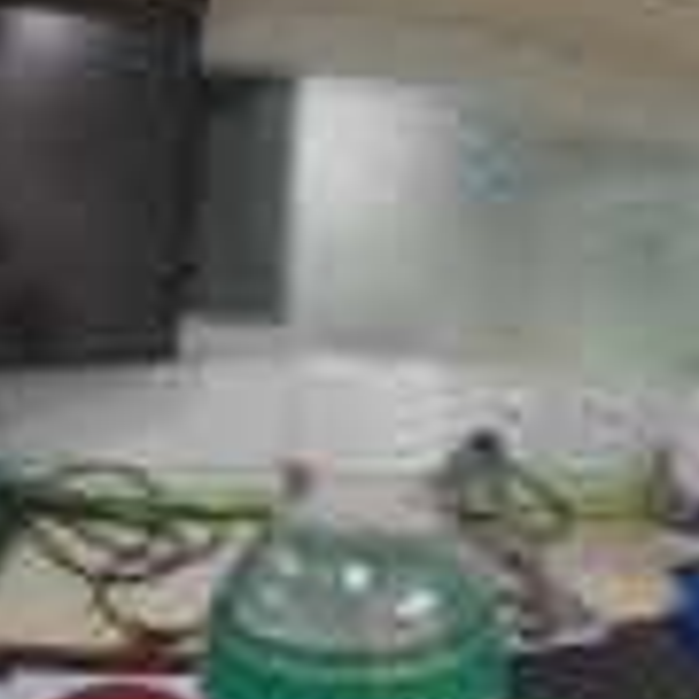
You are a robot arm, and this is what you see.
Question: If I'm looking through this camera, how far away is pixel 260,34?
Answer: 0.561 metres

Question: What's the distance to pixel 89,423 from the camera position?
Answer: 0.571 metres

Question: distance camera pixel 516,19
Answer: 0.537 metres

